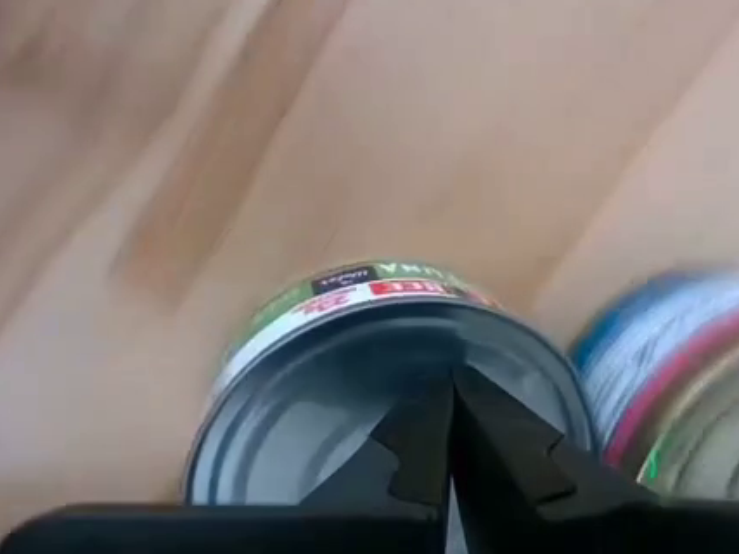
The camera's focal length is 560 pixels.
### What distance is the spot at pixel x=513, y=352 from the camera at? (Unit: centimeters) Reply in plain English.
Maybe 10.5 cm.

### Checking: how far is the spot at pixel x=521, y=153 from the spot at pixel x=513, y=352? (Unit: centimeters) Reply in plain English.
approx 4.5 cm

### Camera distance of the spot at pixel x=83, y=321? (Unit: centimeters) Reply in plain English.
I'd estimate 12.1 cm.

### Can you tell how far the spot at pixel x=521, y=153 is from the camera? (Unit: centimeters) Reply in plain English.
Roughly 12.2 cm.

